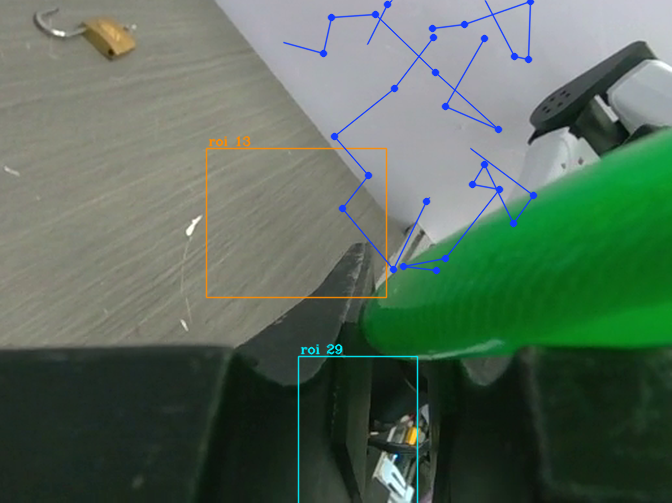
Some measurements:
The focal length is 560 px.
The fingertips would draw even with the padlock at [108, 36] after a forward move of thirty-two centimetres.
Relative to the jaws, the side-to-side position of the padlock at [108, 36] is twenty-five centimetres to the left.
